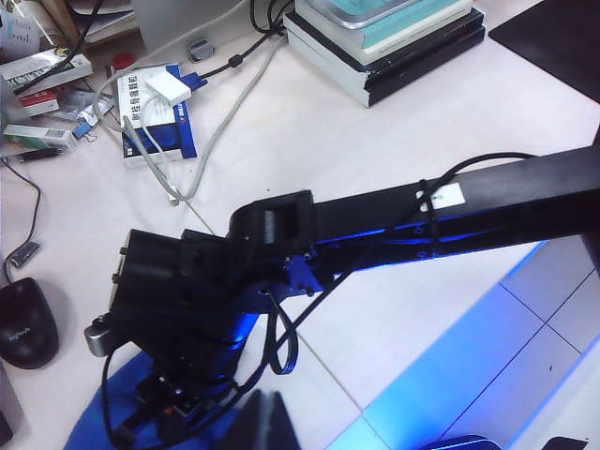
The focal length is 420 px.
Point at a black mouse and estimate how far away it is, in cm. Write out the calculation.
Location: (28, 325)
Edge pixels: (29, 277), (29, 368)
Size in pixels = 368 - 277 = 91 px
Real size ~ 10.5 cm
Depth = focal length * real size / size in pixels = 420 * 10.5 / 91 = 48.5 cm
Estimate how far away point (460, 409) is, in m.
1.187
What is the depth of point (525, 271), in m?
1.416
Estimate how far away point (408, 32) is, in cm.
68.6
